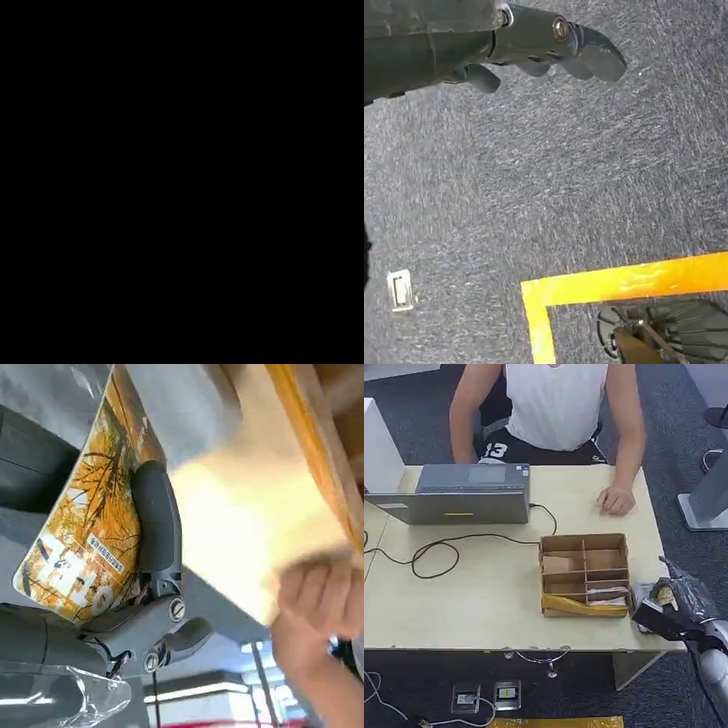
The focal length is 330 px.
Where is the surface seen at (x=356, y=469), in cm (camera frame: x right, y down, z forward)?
(5.8, -2.5, 11.6)

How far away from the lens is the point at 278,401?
0.612ft

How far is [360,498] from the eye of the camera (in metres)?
0.118

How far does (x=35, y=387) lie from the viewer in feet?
0.433

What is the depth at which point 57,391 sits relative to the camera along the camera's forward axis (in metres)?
0.136

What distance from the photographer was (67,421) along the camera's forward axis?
150 mm

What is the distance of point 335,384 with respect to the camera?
0.100m

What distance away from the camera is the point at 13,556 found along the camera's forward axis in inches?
64.29

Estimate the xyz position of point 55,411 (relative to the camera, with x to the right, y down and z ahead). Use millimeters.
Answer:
(-58, -62, 144)

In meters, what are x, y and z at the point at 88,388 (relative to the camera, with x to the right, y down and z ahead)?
(-0.041, -0.068, 0.138)

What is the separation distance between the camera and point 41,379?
13.0cm

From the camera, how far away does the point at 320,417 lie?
102 millimetres
